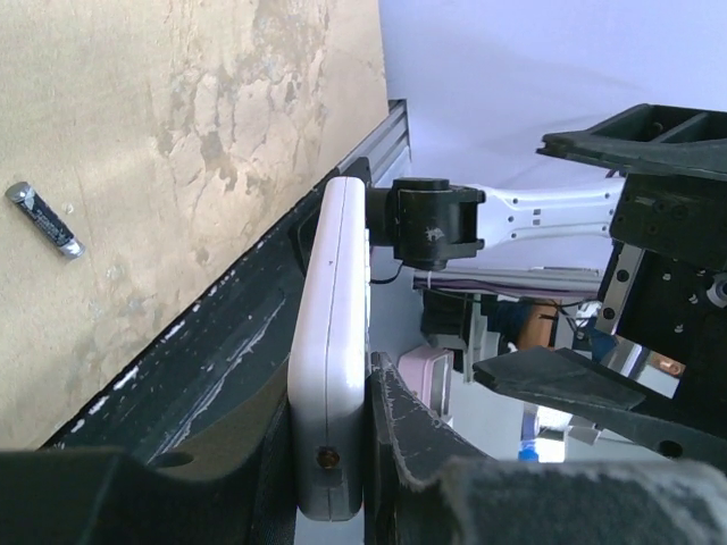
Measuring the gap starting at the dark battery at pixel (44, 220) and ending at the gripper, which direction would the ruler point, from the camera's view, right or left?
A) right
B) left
A)
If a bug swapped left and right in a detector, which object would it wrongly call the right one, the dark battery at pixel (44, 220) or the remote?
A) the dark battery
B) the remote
A)
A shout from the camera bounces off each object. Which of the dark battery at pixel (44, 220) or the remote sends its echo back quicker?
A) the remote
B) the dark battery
A)
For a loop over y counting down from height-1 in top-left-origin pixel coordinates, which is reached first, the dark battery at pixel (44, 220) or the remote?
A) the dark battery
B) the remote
B)
